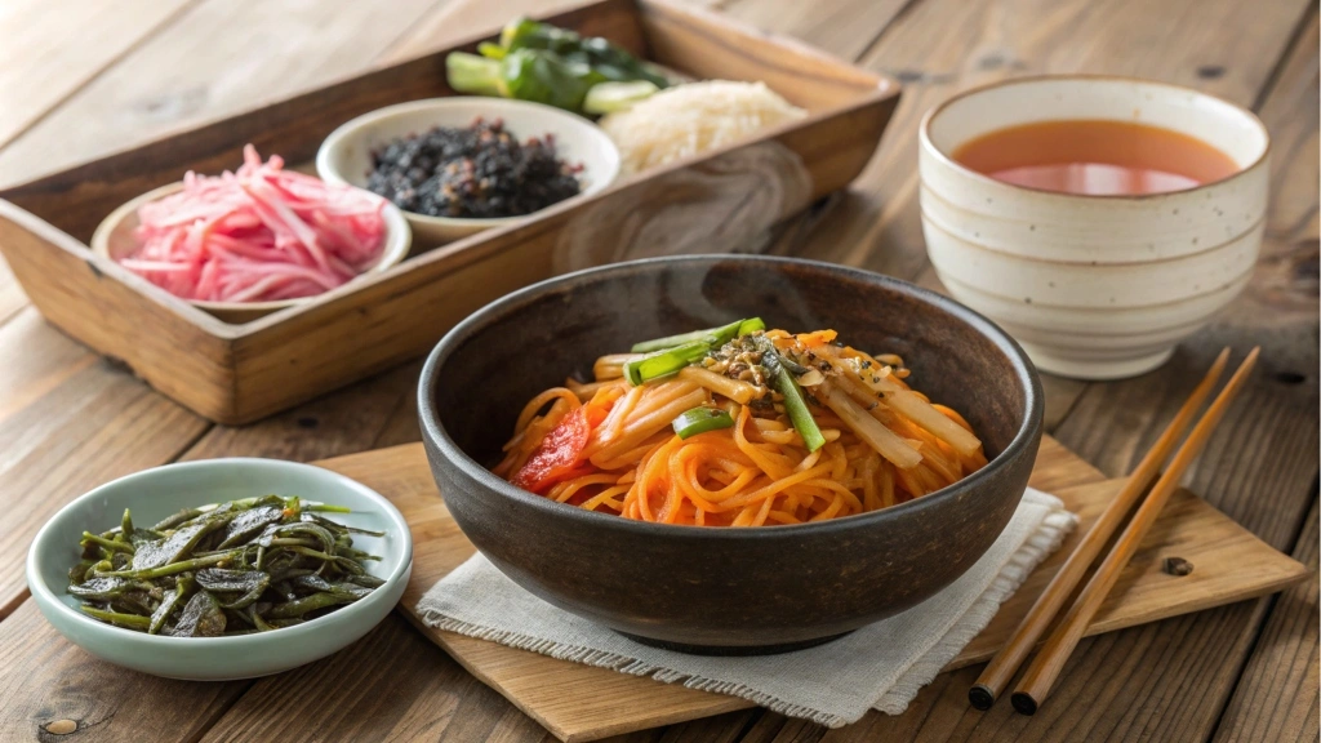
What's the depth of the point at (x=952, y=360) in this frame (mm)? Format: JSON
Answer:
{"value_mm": 641}
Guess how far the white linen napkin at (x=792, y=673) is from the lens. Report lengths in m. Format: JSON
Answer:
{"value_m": 0.584}
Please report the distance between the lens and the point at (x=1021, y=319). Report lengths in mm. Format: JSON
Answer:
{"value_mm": 755}
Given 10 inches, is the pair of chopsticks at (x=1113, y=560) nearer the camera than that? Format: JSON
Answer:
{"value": false}
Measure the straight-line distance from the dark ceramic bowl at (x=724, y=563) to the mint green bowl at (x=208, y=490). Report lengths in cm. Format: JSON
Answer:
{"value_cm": 19.9}
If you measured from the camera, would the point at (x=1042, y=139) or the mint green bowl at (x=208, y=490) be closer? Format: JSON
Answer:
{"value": "mint green bowl at (x=208, y=490)"}
